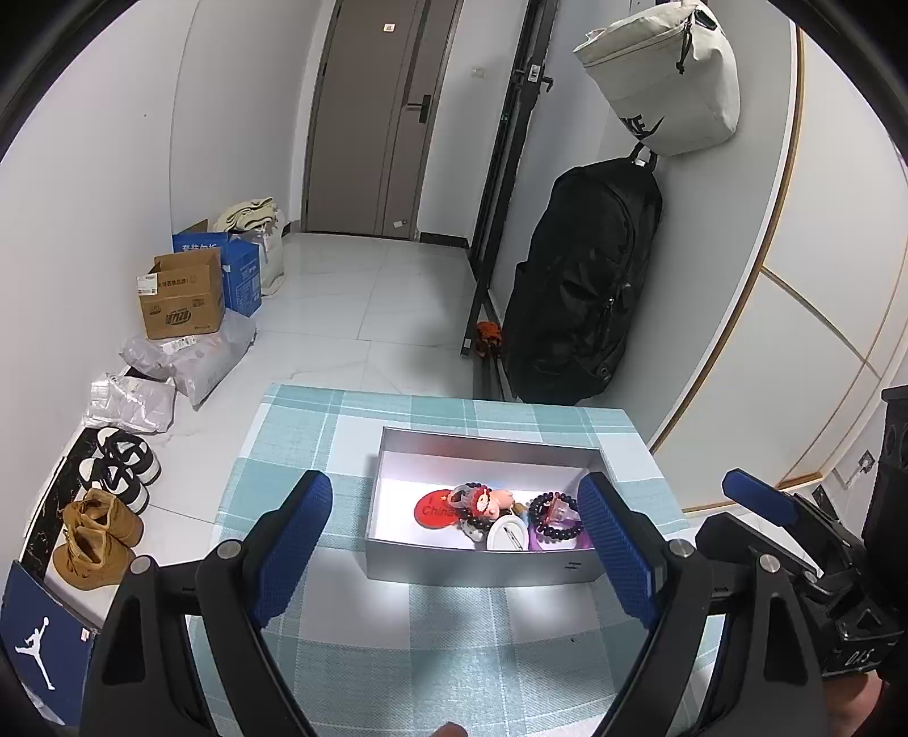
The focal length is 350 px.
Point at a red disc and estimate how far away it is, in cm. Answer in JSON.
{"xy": [434, 509], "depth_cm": 26.3}
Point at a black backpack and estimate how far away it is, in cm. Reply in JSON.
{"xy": [579, 295], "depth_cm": 48.7}
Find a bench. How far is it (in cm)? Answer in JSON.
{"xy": [431, 635], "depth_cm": 19.1}
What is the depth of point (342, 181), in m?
2.038
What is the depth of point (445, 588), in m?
0.221
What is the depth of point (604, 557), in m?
0.084
